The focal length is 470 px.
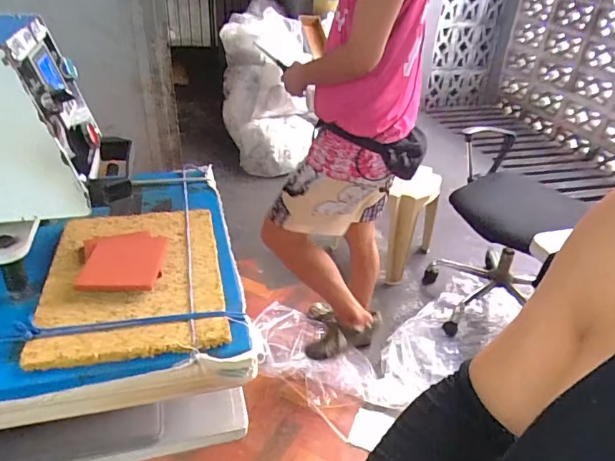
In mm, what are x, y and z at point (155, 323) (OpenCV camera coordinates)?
(-154, 94, 478)

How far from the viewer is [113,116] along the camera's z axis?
136.9cm

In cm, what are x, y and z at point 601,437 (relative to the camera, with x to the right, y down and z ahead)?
(12.8, 9.0, 20.5)

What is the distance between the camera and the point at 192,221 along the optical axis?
0.64 meters

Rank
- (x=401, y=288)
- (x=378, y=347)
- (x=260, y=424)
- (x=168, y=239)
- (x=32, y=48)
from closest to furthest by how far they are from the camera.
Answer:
(x=32, y=48) < (x=168, y=239) < (x=260, y=424) < (x=378, y=347) < (x=401, y=288)

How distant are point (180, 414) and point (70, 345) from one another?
16.4 cm

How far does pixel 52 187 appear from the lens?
1.498ft

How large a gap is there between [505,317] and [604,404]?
86.55 inches

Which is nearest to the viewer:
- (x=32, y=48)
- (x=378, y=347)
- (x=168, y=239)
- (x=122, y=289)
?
(x=32, y=48)

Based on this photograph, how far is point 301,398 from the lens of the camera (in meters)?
1.74

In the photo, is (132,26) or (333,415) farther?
(333,415)

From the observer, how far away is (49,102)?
432 mm

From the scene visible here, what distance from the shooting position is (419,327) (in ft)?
6.60

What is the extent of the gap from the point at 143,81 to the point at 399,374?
1397 mm

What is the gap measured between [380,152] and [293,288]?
0.98 metres

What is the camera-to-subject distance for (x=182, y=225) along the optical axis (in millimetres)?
636

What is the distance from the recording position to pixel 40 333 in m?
0.45

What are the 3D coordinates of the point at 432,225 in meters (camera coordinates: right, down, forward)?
(0.709, -0.026, 2.689)

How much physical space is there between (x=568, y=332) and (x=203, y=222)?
483mm

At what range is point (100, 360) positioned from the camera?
0.44 metres

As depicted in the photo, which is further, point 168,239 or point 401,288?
point 401,288

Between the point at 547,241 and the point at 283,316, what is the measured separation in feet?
3.87

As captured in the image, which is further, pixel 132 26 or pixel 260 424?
pixel 260 424
